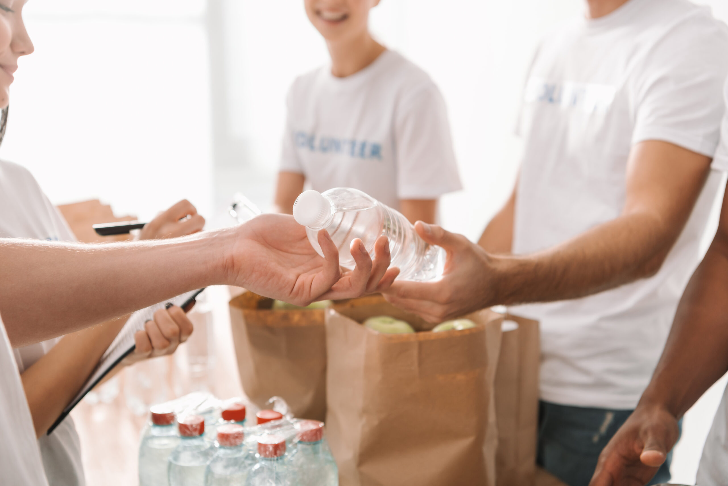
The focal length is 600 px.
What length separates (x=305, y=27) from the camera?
13.6ft

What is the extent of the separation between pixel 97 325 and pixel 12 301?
14 centimetres

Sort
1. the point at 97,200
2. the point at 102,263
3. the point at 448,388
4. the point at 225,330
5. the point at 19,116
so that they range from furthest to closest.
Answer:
the point at 19,116, the point at 225,330, the point at 97,200, the point at 448,388, the point at 102,263

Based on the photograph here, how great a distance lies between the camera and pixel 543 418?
1293 mm

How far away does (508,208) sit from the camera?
157 centimetres

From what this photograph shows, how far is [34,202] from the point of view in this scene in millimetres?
1008

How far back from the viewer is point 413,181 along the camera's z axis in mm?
1547

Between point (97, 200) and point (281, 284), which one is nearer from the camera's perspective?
point (281, 284)

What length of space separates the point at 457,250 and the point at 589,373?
0.53 meters

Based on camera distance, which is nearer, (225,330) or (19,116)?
(225,330)

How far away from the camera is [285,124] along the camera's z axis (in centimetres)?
182

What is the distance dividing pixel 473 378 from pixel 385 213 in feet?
0.99

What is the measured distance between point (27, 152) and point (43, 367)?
3052 millimetres

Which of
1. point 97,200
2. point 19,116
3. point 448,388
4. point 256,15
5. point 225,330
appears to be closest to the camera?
point 448,388

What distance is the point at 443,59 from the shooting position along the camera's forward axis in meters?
3.66

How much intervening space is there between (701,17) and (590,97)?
25 cm

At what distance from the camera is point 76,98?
11.7ft

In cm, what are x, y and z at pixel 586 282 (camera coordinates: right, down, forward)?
(39, 7, 105)

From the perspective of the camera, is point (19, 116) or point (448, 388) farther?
point (19, 116)

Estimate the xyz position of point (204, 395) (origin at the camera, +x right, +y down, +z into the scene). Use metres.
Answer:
(-0.27, 0.26, 1.01)

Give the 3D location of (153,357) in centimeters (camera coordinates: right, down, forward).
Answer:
(-36, 20, 104)

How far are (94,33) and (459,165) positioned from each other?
230 centimetres

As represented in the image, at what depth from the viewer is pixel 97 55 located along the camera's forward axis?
3580 millimetres
